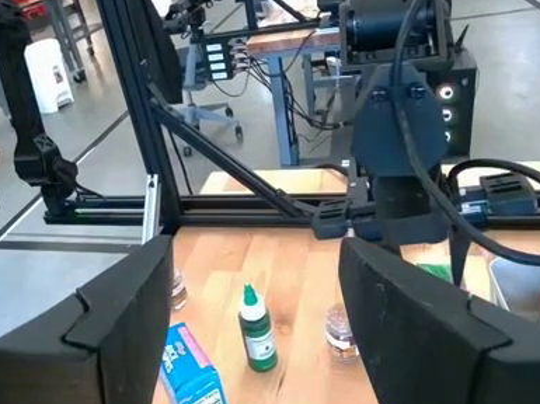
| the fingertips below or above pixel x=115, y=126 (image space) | Below. |
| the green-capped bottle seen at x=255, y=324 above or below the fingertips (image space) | Below. |
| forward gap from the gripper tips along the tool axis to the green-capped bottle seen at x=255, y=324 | 30.6 cm. |
